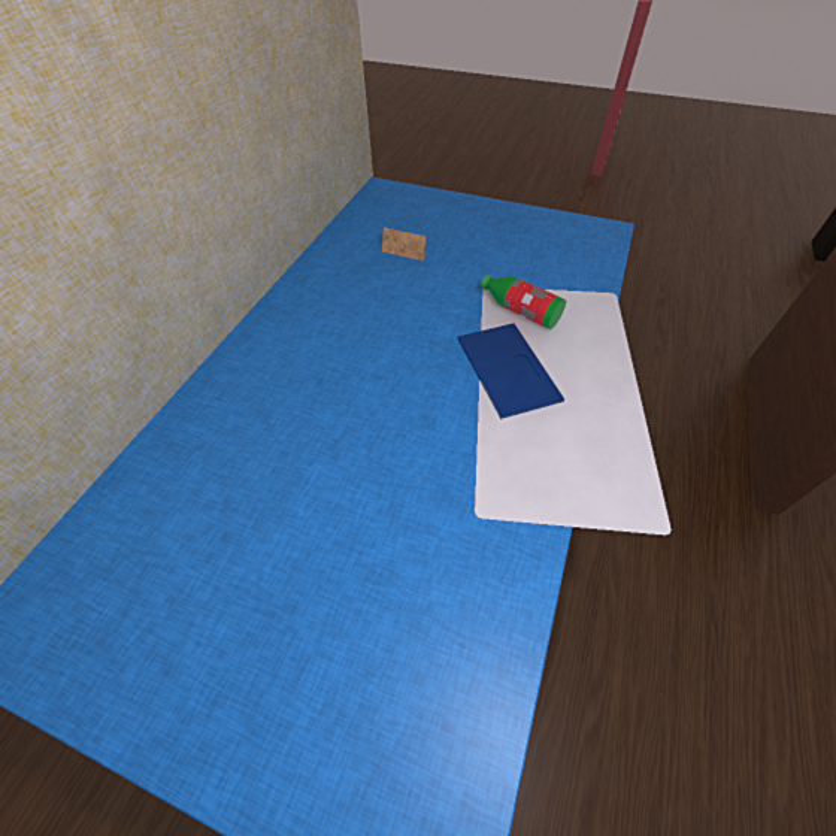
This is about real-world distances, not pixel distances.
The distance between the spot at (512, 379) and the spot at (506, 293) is 20.3 cm.
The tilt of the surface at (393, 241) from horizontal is 70 deg.
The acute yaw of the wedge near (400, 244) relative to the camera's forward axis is 67 deg.
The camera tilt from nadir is 37 deg.
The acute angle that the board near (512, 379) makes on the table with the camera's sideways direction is 72 deg.
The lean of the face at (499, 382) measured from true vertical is 90 deg.
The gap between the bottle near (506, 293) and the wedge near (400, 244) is 18.3 cm.
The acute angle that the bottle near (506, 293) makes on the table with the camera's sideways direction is 39 deg.
